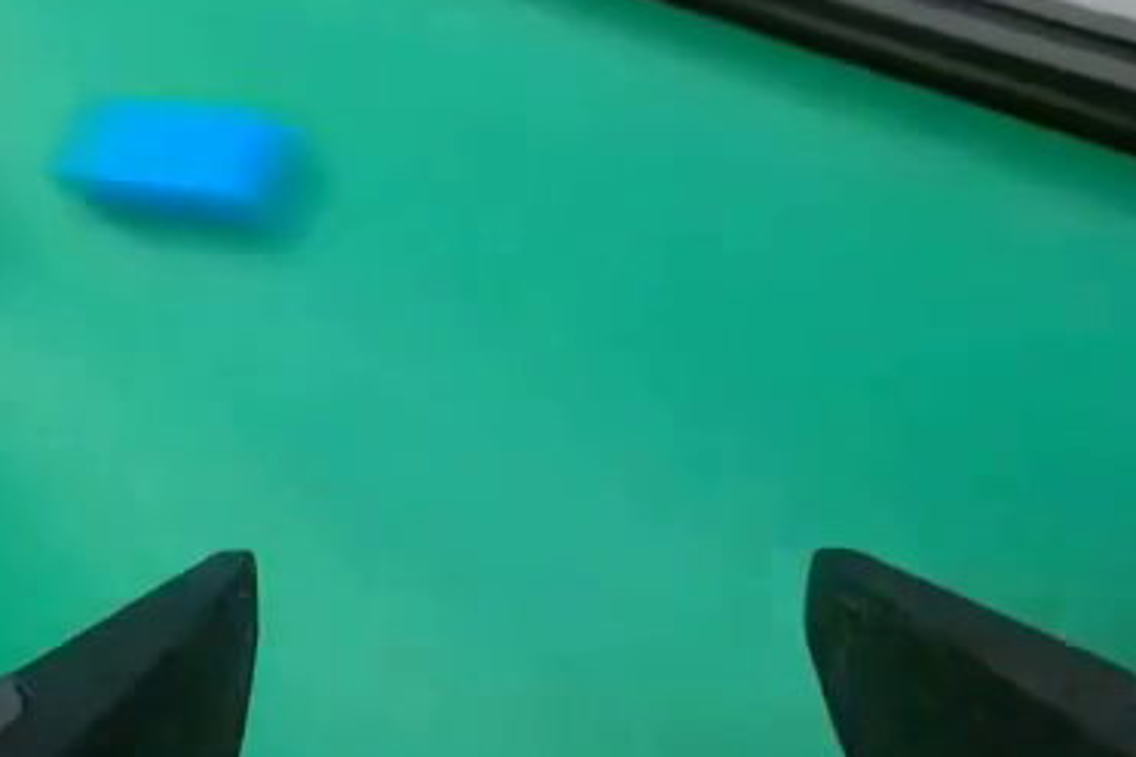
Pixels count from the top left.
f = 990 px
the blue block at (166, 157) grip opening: 4cm
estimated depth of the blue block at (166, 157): 28cm
